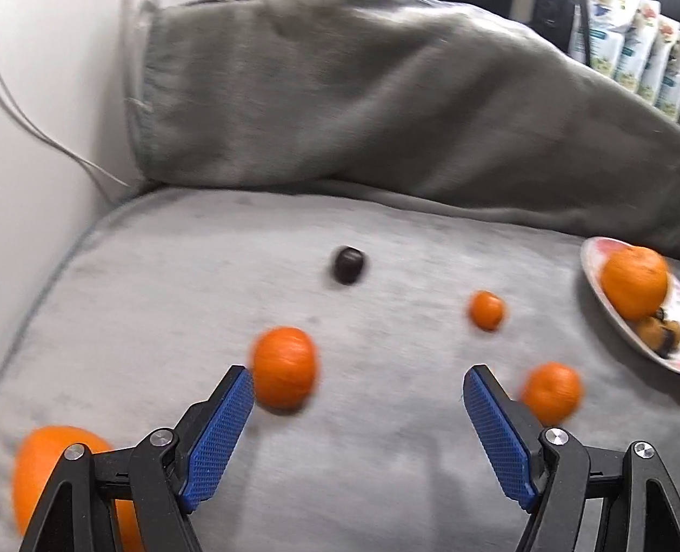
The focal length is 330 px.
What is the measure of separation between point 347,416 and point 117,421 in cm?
12.6

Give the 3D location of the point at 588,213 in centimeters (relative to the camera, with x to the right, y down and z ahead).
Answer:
(30.2, -7.9, 31.8)

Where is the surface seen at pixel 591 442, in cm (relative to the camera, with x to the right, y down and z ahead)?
(15.0, 10.1, 13.9)

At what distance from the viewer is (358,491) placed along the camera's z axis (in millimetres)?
127

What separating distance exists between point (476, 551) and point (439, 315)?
5.91 inches

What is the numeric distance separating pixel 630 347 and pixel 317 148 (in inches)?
12.84

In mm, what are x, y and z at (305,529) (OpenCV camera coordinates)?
(-17, 108, 112)

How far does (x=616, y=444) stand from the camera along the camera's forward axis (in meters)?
0.134

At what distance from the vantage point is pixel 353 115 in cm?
26.0

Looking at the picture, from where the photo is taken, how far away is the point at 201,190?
30.9 cm

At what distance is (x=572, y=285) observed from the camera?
25.0 centimetres

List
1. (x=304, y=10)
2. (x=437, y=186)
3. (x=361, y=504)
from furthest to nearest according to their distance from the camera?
(x=437, y=186) > (x=304, y=10) > (x=361, y=504)

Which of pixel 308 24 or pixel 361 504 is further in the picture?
pixel 308 24

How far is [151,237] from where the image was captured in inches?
9.87

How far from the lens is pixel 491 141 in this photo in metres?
0.278

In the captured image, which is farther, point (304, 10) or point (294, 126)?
point (294, 126)

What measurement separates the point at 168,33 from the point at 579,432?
45.0 cm

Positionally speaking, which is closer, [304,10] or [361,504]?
[361,504]

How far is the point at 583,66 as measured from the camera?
8.51 inches

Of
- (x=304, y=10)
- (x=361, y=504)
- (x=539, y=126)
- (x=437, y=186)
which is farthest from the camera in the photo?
(x=437, y=186)

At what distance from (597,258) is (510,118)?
15.9 centimetres

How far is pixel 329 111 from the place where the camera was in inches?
10.35

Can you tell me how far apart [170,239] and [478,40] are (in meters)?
0.314
